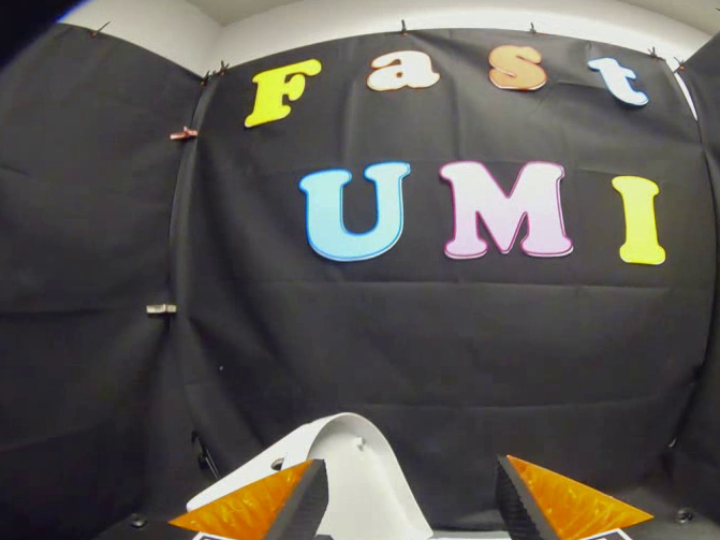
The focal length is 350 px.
1. Determine the distance from pixel [502, 257] to the black cloth wall seen at [450, 349]. Use a full sentence.
The distance separating pixel [502, 257] and the black cloth wall seen at [450, 349] is roughly 32.0 cm.
2. Checking: how far is the black cloth wall seen at [450, 349] from my camera right now? Use a full sentence.
By my estimate, the black cloth wall seen at [450, 349] is 89.6 cm from the camera.
3. Would pixel [204, 287] be more than 55 cm from the camera in this shot? (yes/no)
yes
4. Estimate how far from the lens pixel [365, 268] is. Use a full sentence.
The camera is separated from pixel [365, 268] by 98.6 cm.
5. From this vantage point, how far off is pixel [199, 348]? Use a full sentence.
The distance from the camera to pixel [199, 348] is 113.1 cm.
6. Could you figure out which of pixel [502, 257] and pixel [149, 353] is farther away? Use a full sentence.
Of pixel [502, 257] and pixel [149, 353], the more distant from the viewpoint is pixel [149, 353].
